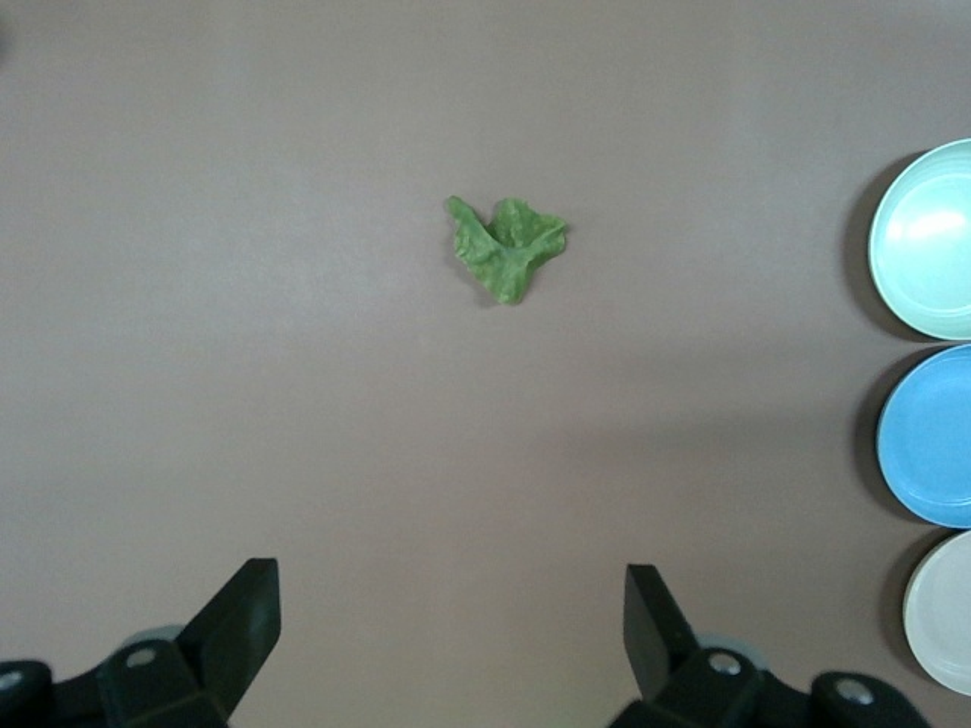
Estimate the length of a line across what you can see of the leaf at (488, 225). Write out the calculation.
Physical size ≈ 11.3 cm
Endpoints: (453, 195), (538, 267)
Apparent size = √((538 - 453)² + (267 - 195)²) = 111 px
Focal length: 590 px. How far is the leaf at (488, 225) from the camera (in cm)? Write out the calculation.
Distance from the camera = focal length × physical size / apparent size = 590 × 11.3 / 111 = 60.1 cm
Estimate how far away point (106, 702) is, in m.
0.095
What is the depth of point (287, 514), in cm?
65.1
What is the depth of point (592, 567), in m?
0.653
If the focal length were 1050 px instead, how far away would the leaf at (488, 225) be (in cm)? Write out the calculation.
Distance from the camera = focal length × physical size / apparent size = 1050 × 11.3 / 111 = 106.9 cm
